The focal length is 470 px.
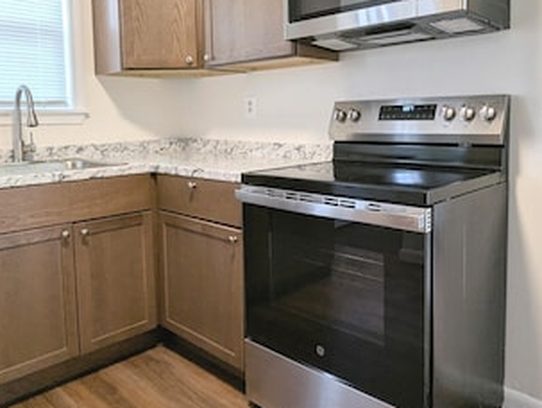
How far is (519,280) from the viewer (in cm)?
180

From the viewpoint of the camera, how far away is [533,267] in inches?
69.2

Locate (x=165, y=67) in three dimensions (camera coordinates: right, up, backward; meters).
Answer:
(-0.57, 0.75, -2.49)

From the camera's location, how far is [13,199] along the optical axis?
1874 millimetres

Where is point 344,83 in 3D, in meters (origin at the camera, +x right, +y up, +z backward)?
(0.35, 0.59, -2.21)

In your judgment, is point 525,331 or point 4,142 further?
point 4,142

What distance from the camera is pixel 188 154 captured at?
9.84 ft

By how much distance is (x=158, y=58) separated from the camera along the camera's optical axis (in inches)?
97.2

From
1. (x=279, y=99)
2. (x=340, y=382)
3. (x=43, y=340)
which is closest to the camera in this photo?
(x=340, y=382)

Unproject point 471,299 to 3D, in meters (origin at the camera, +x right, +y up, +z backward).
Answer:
(0.66, -0.30, -1.60)

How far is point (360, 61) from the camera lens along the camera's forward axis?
212cm

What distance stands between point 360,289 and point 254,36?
1.27m

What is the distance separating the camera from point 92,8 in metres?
2.61

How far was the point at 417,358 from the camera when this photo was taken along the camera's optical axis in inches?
55.5

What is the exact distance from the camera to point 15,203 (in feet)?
6.17

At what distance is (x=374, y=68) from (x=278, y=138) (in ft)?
2.28

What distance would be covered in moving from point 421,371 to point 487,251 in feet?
1.71

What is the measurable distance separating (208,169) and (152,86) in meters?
1.21

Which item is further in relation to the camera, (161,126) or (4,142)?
(161,126)

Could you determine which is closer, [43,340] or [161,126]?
[43,340]

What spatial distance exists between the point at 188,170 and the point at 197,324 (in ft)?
2.30

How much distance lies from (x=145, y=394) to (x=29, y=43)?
1.85 metres

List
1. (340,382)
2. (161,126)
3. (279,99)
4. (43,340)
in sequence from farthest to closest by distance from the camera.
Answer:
(161,126) → (279,99) → (43,340) → (340,382)
